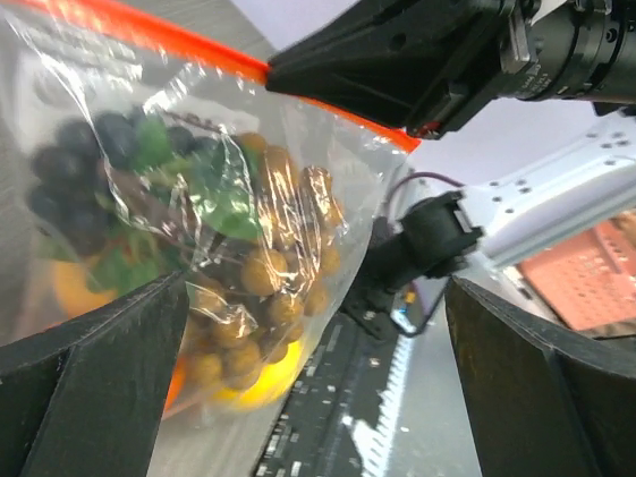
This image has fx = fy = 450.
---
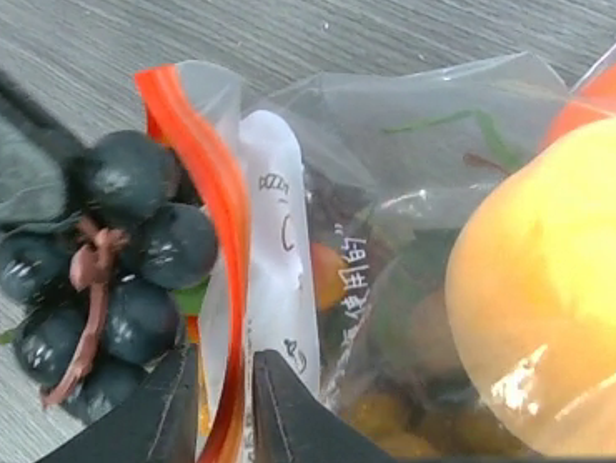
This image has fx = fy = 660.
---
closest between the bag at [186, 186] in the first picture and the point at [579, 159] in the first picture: the bag at [186, 186] in the first picture
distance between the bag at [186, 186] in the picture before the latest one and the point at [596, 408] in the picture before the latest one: 193mm
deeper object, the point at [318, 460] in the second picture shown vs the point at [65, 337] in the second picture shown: the point at [65, 337] in the second picture shown
